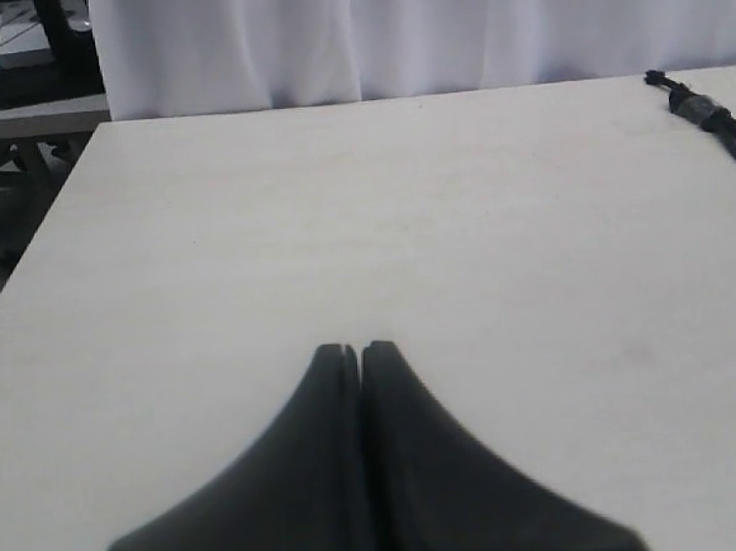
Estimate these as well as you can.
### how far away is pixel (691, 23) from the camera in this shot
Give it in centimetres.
65.4 centimetres.

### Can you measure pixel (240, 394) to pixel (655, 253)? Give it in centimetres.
Somewhere around 28.9 centimetres.

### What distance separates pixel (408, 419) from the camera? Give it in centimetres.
Around 8.6 centimetres.

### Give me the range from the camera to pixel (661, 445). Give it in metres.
Depth: 0.312 metres.

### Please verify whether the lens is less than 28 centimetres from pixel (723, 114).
no

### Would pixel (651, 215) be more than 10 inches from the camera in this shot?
yes

